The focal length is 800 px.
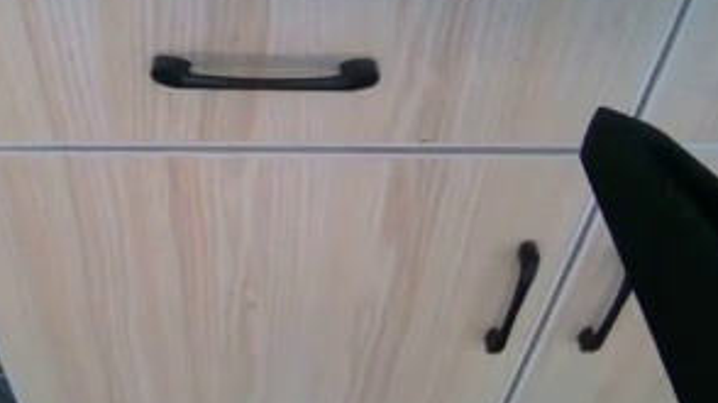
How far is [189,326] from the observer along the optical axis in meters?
0.625

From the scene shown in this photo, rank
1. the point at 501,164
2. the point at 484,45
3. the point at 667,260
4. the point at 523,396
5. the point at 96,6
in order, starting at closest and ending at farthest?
1. the point at 667,260
2. the point at 96,6
3. the point at 484,45
4. the point at 501,164
5. the point at 523,396

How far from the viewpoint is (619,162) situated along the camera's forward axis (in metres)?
0.127

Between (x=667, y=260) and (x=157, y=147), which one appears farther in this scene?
(x=157, y=147)

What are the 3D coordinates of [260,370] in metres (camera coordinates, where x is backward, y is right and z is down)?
(-0.681, -0.083, 0.142)

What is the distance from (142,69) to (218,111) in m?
0.052

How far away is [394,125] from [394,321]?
0.684ft

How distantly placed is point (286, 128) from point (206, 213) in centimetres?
9.2

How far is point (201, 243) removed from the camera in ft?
1.807

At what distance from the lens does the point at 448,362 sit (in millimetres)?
698

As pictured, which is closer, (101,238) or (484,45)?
(484,45)

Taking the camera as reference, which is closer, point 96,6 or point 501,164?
point 96,6

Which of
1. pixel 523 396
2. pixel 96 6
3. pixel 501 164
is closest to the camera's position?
pixel 96 6

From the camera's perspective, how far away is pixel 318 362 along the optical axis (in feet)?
2.236

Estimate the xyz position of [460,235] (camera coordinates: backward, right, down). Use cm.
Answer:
(-57.1, 6.8, 2.3)

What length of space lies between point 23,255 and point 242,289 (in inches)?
6.33

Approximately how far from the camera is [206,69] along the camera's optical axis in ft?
1.437

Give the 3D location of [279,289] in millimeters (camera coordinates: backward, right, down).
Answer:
(-599, -58, 66)

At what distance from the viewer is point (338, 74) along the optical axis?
442mm

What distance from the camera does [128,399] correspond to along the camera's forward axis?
70.3 cm

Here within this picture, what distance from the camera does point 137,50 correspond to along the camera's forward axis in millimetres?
422

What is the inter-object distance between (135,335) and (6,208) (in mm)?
169

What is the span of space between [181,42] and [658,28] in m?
0.253
